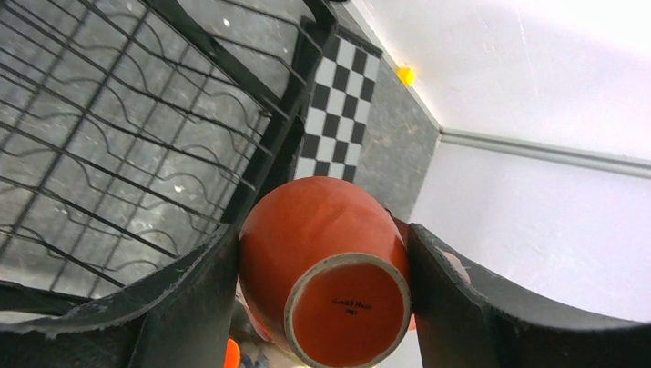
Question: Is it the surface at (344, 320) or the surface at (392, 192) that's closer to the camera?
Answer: surface at (344, 320)

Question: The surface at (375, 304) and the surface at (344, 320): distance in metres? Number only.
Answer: 0.010

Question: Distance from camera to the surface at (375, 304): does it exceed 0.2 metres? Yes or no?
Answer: No.

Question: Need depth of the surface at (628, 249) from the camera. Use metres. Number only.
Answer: 0.730

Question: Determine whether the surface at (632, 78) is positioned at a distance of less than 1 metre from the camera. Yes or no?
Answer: Yes.

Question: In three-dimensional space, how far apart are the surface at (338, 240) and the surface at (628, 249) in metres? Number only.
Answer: 0.845

